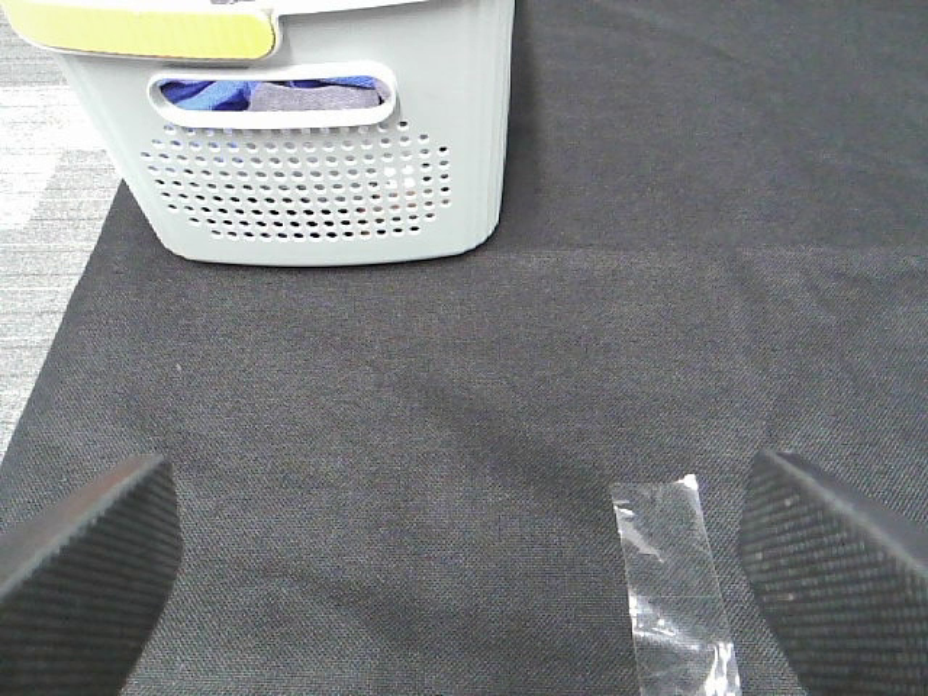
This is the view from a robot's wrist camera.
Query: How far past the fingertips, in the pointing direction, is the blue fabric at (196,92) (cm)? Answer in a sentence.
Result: The along-axis distance from the fingertips to the blue fabric at (196,92) works out to 28.6 centimetres.
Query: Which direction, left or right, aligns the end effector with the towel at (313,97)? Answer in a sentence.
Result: Relative to the gripper, the towel at (313,97) is on the left.
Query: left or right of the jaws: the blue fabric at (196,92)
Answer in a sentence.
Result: The blue fabric at (196,92) is positioned to the gripper's left.
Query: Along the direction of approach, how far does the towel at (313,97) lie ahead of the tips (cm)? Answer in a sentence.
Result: The along-axis distance from the fingertips to the towel at (313,97) works out to 29.6 centimetres.
